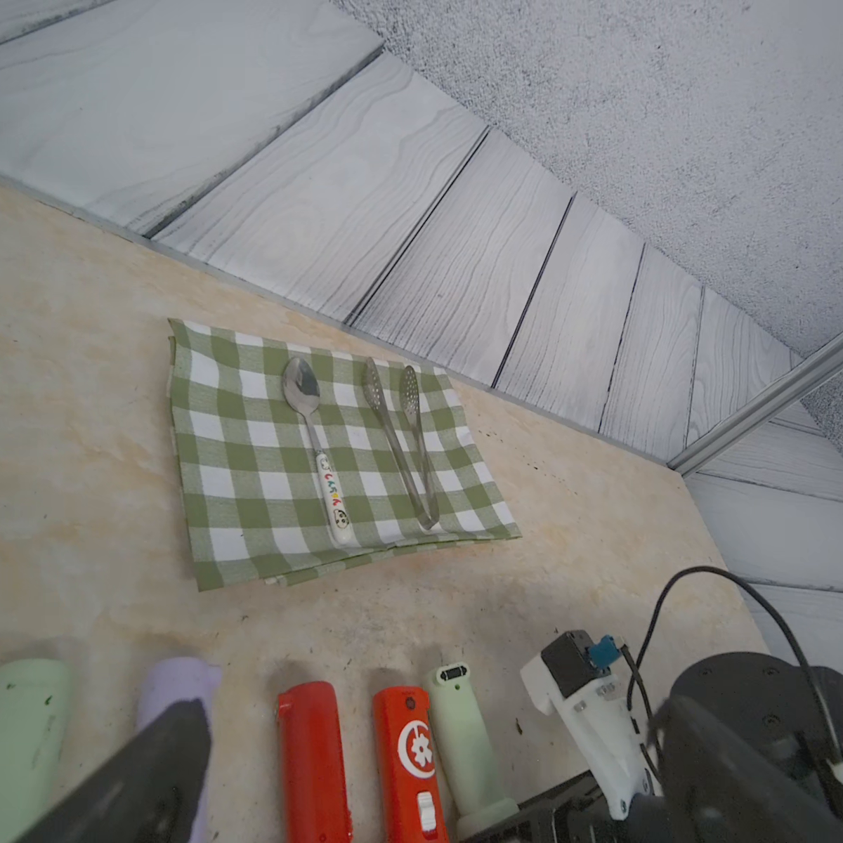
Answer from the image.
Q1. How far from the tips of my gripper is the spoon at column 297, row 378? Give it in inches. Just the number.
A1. 15

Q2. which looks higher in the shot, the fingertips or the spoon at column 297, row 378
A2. the spoon at column 297, row 378

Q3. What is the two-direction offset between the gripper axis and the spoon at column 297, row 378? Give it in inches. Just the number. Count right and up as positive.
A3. -4, -2

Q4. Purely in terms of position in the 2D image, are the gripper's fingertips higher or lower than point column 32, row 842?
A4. higher

